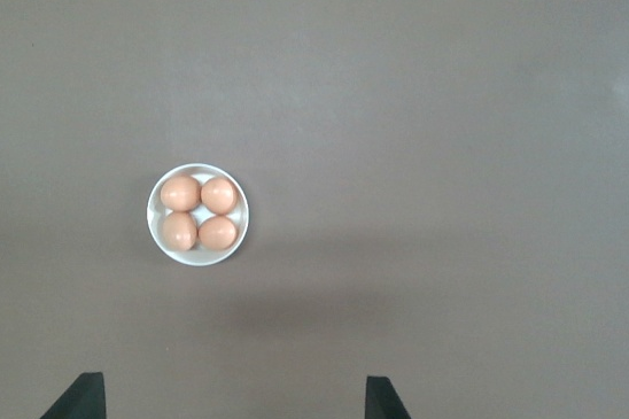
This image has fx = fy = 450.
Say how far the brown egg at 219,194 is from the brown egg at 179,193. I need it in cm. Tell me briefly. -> Roughly 4.6 centimeters.
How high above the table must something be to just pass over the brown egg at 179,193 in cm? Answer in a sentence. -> Its top is 5.1 centimeters up.
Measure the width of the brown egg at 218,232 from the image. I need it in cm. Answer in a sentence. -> It measures about 4.6 centimeters.
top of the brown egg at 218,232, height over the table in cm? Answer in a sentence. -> It reaches 4.7 centimeters.
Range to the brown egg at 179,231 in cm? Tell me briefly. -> Maybe 52.2 centimeters.
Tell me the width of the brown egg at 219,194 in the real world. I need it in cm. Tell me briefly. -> Just about 4.4 centimeters.
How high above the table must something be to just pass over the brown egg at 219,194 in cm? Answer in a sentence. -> It reaches 4.9 centimeters.
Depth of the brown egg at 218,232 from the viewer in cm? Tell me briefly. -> Maybe 52.3 centimeters.
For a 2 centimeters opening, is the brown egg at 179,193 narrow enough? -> nope
